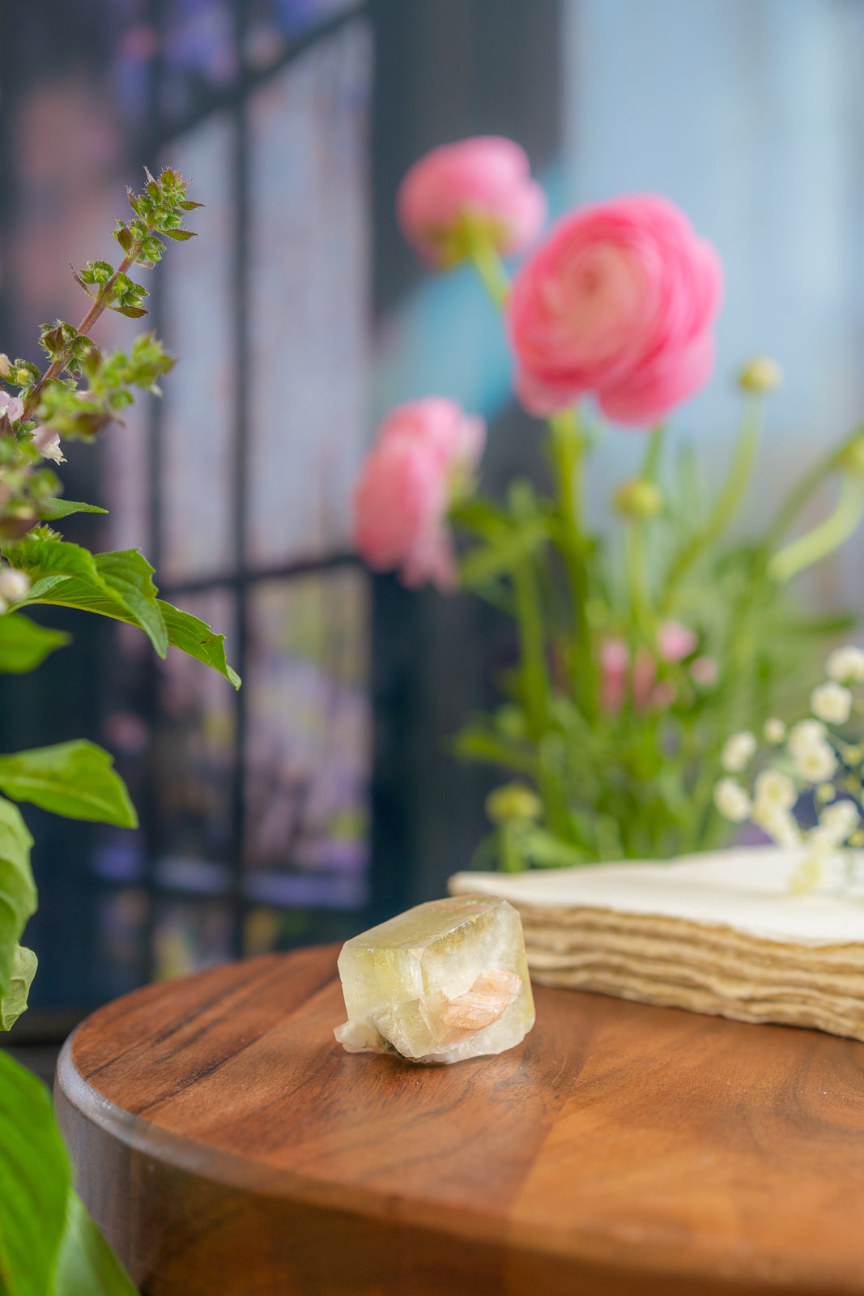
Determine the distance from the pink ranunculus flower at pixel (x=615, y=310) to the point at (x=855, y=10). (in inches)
The direct distance between the pink ranunculus flower at pixel (x=615, y=310) and the point at (x=855, y=10) works out to 9.0in.
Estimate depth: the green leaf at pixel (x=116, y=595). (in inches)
Measured from the camera, the green leaf at pixel (x=116, y=595) is 7.8in away.
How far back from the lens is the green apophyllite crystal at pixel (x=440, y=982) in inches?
The green apophyllite crystal at pixel (x=440, y=982) is at a depth of 8.9in.
